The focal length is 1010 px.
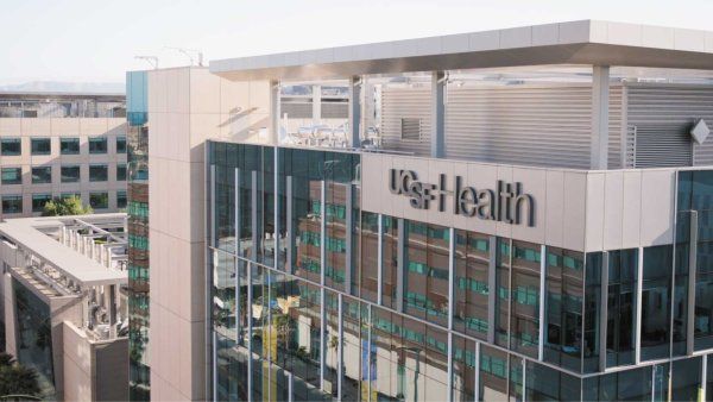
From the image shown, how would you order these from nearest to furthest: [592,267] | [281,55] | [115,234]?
[592,267]
[281,55]
[115,234]

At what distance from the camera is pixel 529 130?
2481 cm

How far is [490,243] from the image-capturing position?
21.9 metres

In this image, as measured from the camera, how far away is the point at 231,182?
3291cm

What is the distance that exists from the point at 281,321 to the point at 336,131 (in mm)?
8094

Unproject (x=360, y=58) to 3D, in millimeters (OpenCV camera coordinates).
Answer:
(103, -3526, 25125)

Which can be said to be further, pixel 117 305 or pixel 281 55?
pixel 117 305

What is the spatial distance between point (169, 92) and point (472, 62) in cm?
1493

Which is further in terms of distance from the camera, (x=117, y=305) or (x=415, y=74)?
(x=117, y=305)

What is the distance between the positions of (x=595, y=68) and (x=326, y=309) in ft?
35.4

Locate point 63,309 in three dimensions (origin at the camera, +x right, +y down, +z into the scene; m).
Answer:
(-14.40, 5.35, 49.75)

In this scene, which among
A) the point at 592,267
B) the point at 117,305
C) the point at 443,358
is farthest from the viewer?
the point at 117,305

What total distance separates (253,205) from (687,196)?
14667 millimetres

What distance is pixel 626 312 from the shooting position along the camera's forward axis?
20.3m

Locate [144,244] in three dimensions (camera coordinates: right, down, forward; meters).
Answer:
(-8.07, 1.65, 38.50)

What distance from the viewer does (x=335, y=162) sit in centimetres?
2725

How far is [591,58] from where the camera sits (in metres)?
20.7

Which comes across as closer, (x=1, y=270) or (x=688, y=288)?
(x=688, y=288)

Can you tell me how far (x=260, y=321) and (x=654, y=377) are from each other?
47.1 ft

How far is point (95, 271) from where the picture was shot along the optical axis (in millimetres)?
47656

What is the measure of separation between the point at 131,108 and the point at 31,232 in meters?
25.0

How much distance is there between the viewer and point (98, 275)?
154 feet

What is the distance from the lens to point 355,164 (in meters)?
26.3
